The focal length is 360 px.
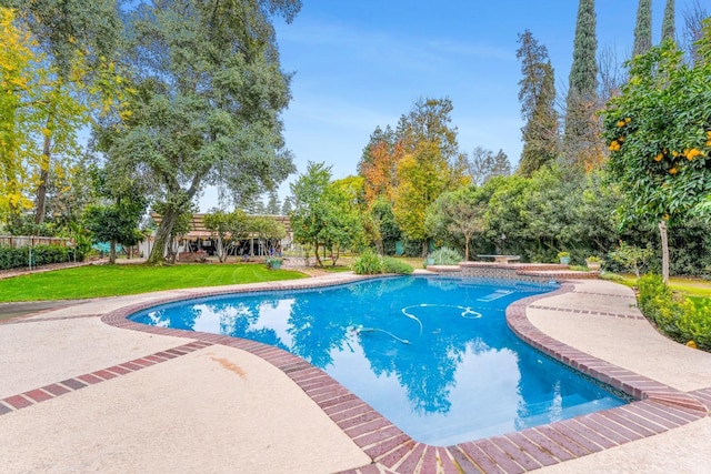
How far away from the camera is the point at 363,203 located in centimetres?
3656

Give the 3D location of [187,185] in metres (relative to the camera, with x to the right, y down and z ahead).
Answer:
(-9.98, -3.03, 21.09)

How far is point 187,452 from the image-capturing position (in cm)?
257

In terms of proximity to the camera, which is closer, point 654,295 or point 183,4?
point 654,295

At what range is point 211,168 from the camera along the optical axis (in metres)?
19.9

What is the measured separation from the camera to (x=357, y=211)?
21234mm

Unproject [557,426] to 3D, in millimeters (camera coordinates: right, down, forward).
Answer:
(1714, 1615, 3023)

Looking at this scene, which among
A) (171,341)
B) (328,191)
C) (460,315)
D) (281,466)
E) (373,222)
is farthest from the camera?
(373,222)

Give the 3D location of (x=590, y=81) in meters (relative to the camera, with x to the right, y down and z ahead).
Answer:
(15.12, -10.01, 22.88)

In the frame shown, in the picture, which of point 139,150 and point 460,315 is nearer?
point 460,315

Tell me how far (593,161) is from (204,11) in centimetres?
2094

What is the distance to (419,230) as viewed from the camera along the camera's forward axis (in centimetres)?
2708

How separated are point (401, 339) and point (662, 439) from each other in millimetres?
4441

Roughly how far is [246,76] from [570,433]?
19.9m

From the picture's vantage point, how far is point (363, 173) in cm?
4084

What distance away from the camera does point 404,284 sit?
14.4 metres

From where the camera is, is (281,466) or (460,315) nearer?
(281,466)

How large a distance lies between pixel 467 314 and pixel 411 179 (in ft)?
63.2

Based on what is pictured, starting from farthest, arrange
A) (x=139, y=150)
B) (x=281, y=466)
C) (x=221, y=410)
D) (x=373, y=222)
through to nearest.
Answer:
(x=373, y=222) → (x=139, y=150) → (x=221, y=410) → (x=281, y=466)

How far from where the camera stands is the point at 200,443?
8.82ft

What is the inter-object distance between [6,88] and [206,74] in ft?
49.6

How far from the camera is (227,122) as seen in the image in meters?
17.5

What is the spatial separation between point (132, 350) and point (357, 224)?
1498 cm
